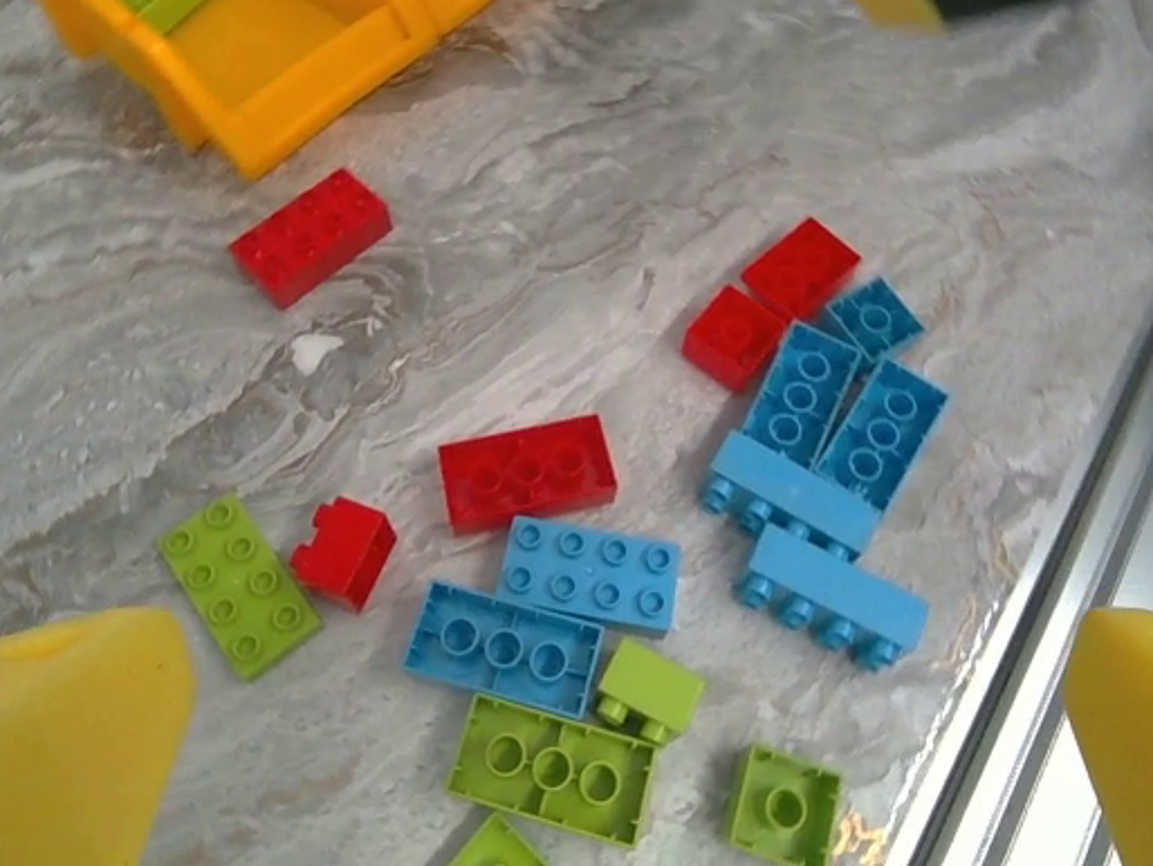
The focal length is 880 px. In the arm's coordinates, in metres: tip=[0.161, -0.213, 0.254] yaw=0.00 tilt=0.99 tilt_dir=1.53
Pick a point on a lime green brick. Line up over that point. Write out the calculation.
Lime green brick: at (651, 696)
Spot straight below the gripper: (585, 793)
Offset right in the image ≈ 0.021 m
Offset up in the image ≈ 0.028 m
Image right, in the arm's axes = (cos(yaw), sin(yaw)) = (cos(0.00), sin(0.00)) = (1.000, 0.000)
Image up, in the arm's axes = (-sin(yaw), cos(yaw)) = (0.000, 1.000)
Move = offset right × image right + offset up × image up = 0.021 × (1.000, 0.000) + 0.028 × (0.000, 1.000) = (0.021, 0.028) m
Goal = tip + move = (0.161, -0.213) + (0.021, 0.028) = (0.182, -0.185) m
Distance to move = √(0.021² + 0.028²) = 0.035 m
Already lined up (within 0.02 m)? 0.035 ≥ 0.02, so no
